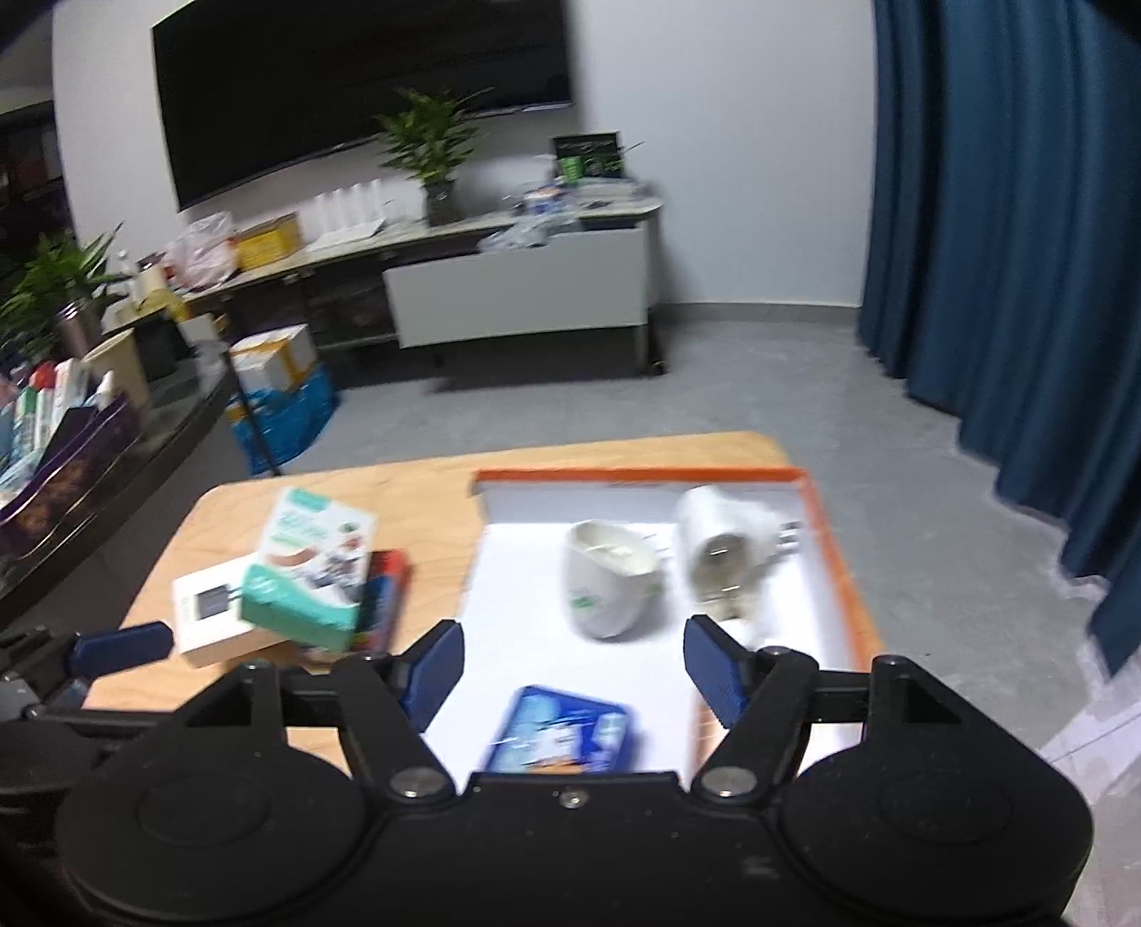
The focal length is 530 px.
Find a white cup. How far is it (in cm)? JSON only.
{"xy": [610, 587], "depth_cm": 26.9}
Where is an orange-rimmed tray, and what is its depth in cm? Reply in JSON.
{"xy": [831, 549], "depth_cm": 28.2}
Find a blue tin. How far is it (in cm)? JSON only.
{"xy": [560, 731], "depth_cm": 22.4}
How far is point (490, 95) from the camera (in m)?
1.14
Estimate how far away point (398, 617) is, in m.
0.33
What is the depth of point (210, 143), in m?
1.13
